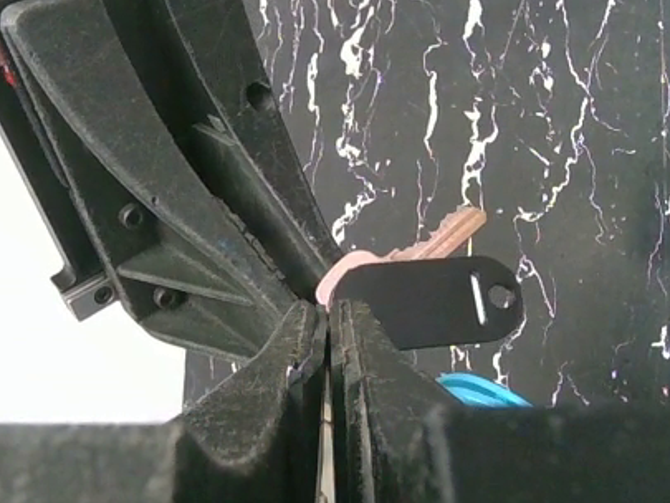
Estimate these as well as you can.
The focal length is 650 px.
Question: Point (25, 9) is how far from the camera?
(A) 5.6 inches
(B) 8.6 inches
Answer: A

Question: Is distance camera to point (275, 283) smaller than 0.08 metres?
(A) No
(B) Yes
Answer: A

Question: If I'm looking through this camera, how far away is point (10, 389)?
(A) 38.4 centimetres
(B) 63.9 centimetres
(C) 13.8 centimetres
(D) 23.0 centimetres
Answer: B

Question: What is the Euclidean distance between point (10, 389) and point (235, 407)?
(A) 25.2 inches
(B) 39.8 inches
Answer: A

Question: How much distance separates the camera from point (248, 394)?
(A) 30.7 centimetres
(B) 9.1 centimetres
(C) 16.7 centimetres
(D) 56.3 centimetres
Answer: B

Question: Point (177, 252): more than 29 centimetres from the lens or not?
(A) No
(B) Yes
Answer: A

